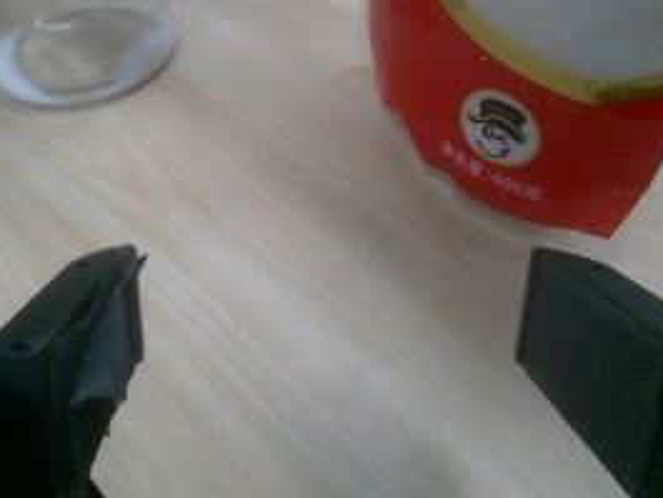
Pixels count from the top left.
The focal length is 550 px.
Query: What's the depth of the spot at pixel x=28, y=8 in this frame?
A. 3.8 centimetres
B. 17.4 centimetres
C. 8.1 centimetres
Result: B.
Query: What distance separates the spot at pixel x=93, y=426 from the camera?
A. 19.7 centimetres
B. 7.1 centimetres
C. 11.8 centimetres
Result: B.
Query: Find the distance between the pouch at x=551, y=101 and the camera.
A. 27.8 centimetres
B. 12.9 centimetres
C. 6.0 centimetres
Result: B.
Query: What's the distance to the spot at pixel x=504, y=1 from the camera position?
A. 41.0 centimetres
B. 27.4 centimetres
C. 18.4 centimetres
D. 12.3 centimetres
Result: D.
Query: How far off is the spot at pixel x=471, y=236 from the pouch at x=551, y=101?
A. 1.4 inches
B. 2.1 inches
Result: B.
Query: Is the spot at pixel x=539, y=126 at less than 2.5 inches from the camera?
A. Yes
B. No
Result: B.
